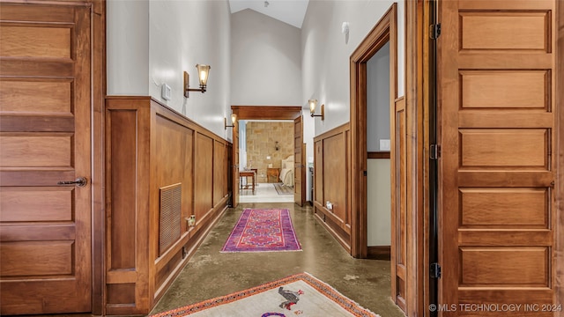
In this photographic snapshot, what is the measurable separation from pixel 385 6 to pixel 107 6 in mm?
1996

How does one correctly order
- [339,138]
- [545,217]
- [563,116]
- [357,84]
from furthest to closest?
[339,138] > [357,84] > [545,217] > [563,116]

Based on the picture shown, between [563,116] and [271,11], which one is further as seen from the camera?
[271,11]

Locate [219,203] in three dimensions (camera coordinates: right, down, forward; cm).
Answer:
(-105, 77, 466)

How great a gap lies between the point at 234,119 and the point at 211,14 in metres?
2.51

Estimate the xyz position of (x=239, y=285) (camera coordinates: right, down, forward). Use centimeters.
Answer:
(-34, 102, 221)

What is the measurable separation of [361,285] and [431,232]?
81 cm

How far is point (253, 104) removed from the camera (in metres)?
6.47

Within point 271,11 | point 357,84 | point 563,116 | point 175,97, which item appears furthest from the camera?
point 271,11

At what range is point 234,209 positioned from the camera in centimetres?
571

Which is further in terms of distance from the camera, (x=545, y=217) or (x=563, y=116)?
(x=545, y=217)

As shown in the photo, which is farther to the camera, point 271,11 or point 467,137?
point 271,11

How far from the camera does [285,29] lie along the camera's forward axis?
6.61 meters

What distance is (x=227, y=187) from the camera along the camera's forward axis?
5.88 meters

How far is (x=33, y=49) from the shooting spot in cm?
178

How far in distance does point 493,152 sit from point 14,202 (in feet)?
9.84

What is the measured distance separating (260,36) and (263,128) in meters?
5.45

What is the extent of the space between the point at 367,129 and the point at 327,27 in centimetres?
206

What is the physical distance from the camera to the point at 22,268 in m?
1.76

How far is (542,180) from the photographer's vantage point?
1632mm

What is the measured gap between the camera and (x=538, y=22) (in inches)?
65.2

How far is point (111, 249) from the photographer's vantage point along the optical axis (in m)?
1.81

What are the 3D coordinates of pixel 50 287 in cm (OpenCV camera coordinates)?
(-149, 83, 178)
